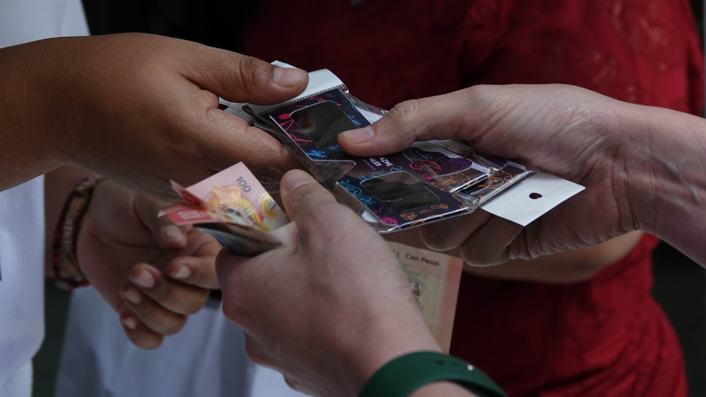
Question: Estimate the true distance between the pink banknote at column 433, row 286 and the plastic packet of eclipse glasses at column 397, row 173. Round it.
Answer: Roughly 7 cm

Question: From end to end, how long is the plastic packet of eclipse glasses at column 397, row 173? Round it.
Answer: Roughly 16 cm

